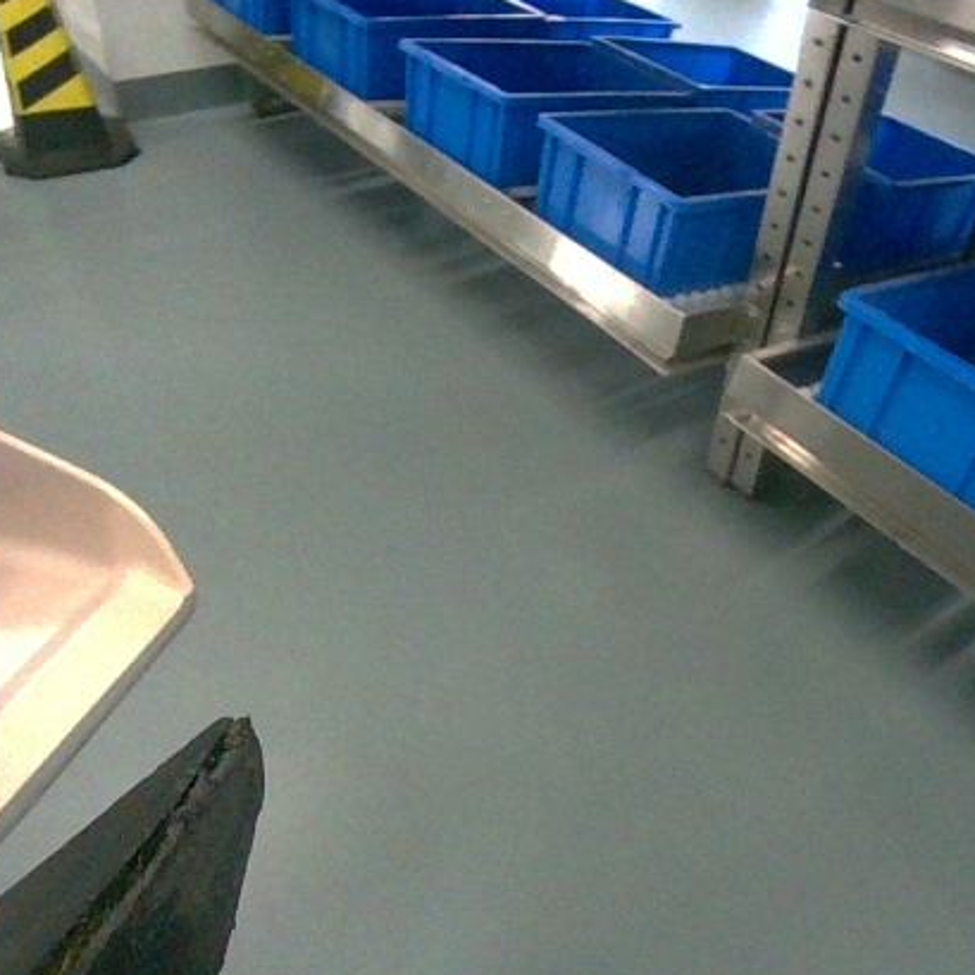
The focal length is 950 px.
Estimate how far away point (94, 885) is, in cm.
7.4
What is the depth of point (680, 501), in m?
1.608
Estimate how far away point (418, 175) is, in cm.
175.7
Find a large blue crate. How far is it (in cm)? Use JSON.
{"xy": [351, 22], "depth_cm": 180.1}
